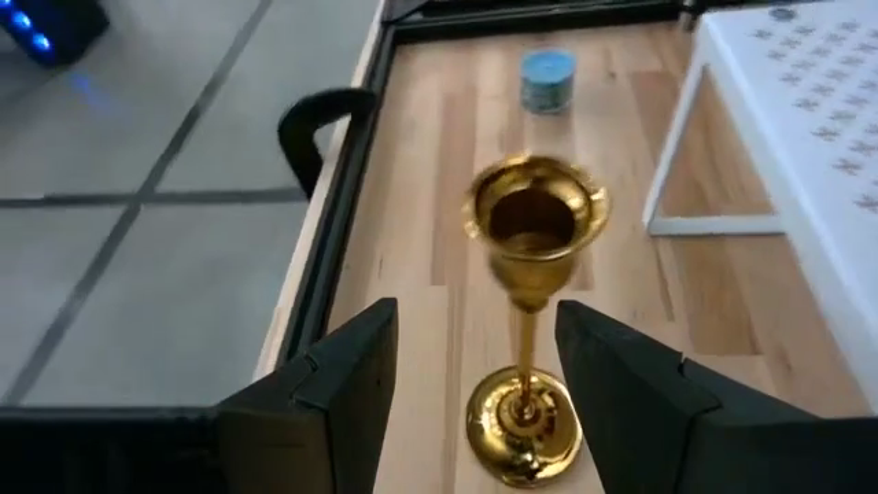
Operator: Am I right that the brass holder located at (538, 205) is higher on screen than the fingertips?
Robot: Yes.
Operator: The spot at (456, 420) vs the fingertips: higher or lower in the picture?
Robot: In the picture, the spot at (456, 420) appears lower than the fingertips.
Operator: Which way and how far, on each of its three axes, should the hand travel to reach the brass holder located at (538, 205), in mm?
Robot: 14 millimetres right, 28 millimetres up and 13 millimetres forward in the gripper frame.
